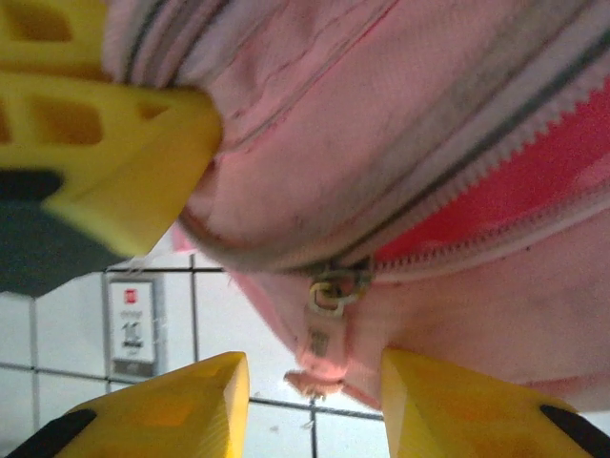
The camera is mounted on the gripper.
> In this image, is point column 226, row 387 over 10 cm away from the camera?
No.
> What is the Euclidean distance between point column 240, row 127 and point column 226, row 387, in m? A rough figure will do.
0.05 m.
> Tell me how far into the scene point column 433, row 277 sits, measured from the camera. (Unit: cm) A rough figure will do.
8 cm.
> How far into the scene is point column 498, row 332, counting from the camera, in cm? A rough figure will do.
8 cm.
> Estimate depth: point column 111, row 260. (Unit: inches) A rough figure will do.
3 in.
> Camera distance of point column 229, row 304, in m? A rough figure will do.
0.29 m.
